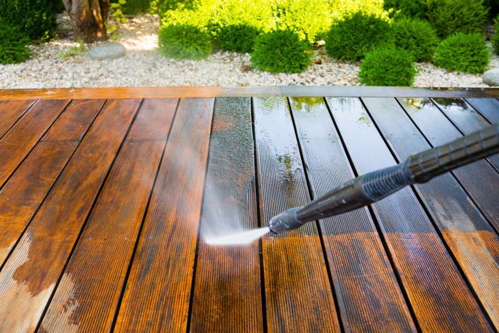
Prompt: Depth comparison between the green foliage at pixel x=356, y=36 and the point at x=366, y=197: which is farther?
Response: the green foliage at pixel x=356, y=36

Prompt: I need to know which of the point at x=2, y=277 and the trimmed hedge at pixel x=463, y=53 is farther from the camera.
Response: the trimmed hedge at pixel x=463, y=53

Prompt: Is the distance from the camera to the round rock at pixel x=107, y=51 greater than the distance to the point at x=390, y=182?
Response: yes

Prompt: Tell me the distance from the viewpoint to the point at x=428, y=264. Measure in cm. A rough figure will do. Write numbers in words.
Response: one hundred forty-three centimetres

